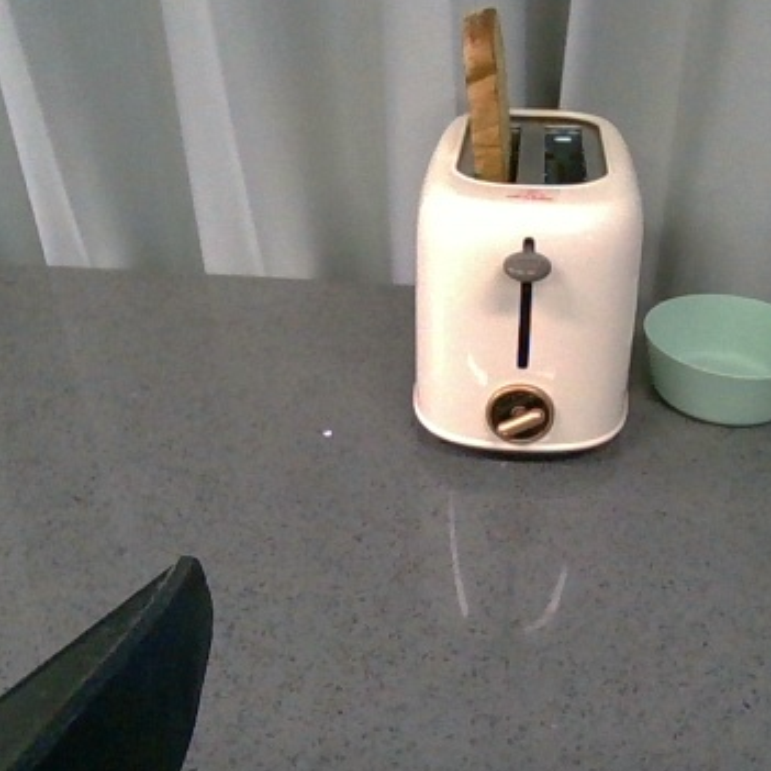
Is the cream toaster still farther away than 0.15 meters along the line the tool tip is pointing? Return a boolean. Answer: True
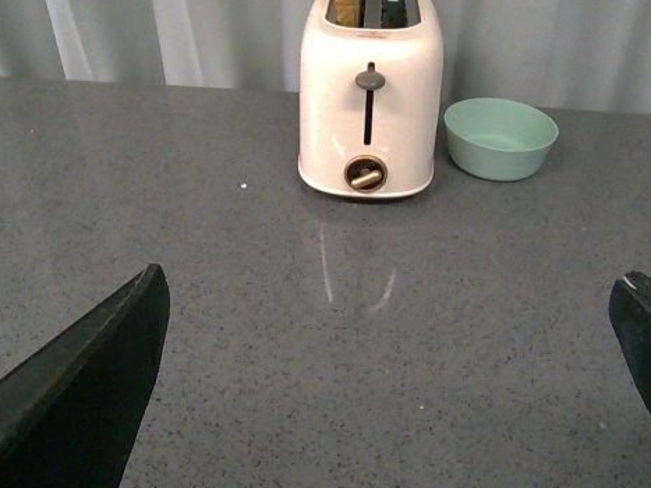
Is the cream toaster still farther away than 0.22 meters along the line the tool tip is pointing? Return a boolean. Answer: True
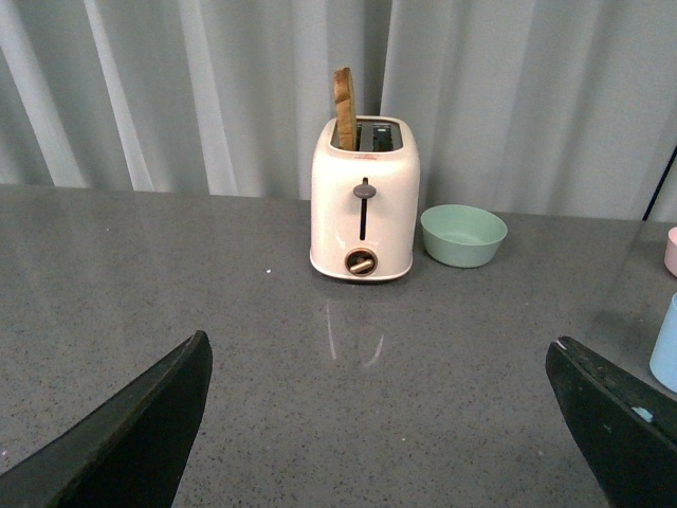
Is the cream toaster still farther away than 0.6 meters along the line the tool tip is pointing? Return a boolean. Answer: False
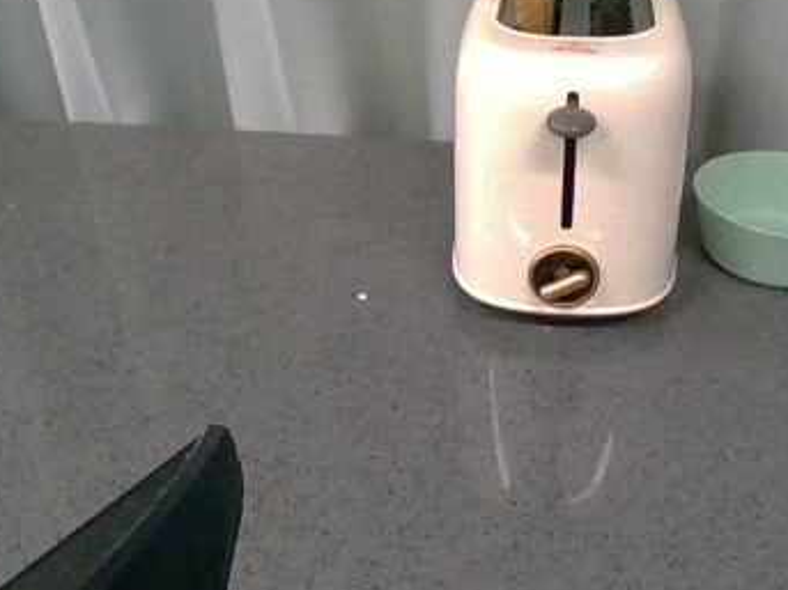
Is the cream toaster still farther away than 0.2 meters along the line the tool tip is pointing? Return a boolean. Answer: True
